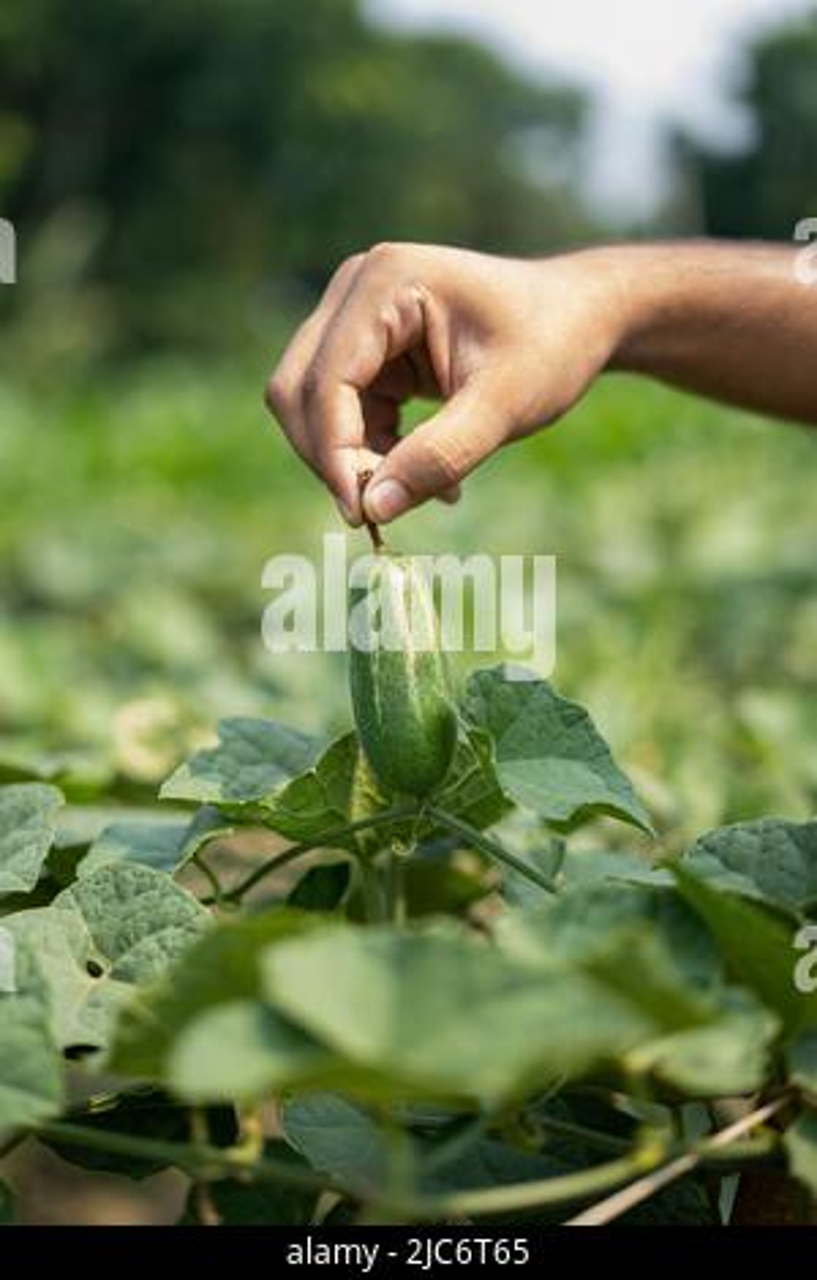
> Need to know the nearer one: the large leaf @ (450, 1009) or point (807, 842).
It's the large leaf @ (450, 1009).
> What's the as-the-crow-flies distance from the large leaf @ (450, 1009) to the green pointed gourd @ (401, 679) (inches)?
Around 9.0 inches.
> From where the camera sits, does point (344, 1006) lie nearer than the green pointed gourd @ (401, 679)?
yes
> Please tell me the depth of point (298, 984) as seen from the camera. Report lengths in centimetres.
Estimated at 74.2 centimetres.
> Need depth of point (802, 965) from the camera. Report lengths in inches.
It's 33.0 inches away.
